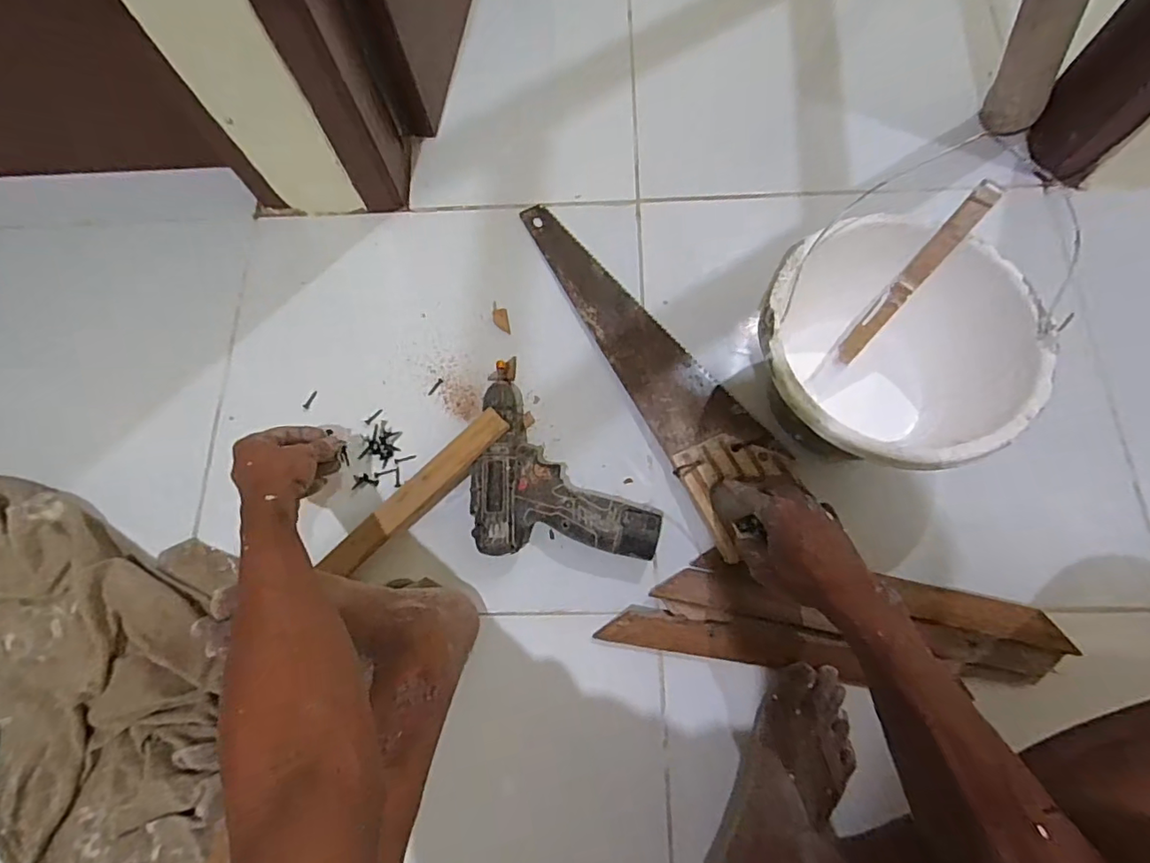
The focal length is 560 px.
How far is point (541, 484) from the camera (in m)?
0.58
